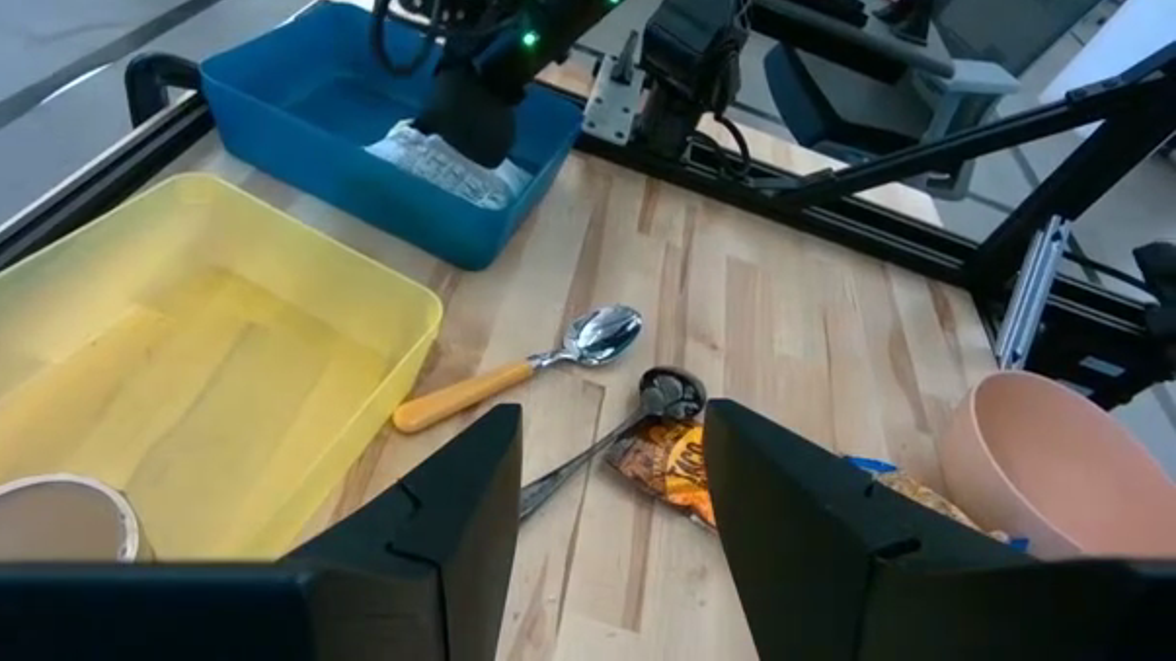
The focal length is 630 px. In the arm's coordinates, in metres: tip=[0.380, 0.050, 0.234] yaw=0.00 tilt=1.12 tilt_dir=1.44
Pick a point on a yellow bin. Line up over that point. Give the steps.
Yellow bin: pixel (182, 361)
Where the gripper would land: below the picture
Error right in the picture: about -0.175 m
Error up in the picture: about 0.172 m
Picture right, in the arm's axes = (cos(yaw), sin(yaw)) = (cos(0.00), sin(0.00)) = (1.000, 0.000)
Picture up, in the arm's axes = (-sin(yaw), cos(yaw)) = (0.000, 1.000)
Move = error right * picture right + error up * picture up = -0.175 * (1.000, 0.000) + 0.172 * (0.000, 1.000) = (-0.175, 0.172) m
Goal = tip + move = (0.380, 0.050) + (-0.175, 0.172) = (0.205, 0.222) m
Distance to move = sqrt((-0.175)^2 + 0.172^2) = 0.245 m
Lined up to begin with (within 0.02 m)? 0.245 >= 0.02, so no
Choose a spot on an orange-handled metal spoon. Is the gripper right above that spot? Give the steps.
Orange-handled metal spoon: pixel (601, 332)
Where the gripper would land: below the picture
Error right in the picture: about 0.082 m
Error up in the picture: about 0.243 m
Picture right, in the arm's axes = (cos(yaw), sin(yaw)) = (cos(0.00), sin(0.00)) = (1.000, 0.000)
Picture up, in the arm's axes = (-sin(yaw), cos(yaw)) = (0.000, 1.000)
Move = error right * picture right + error up * picture up = 0.082 * (1.000, 0.000) + 0.243 * (0.000, 1.000) = (0.082, 0.243) m
Goal = tip + move = (0.380, 0.050) + (0.082, 0.243) = (0.462, 0.293) m
Distance to move = sqrt(0.082^2 + 0.243^2) = 0.256 m
Lined up (within 0.02 m)? 0.256 >= 0.02, so no
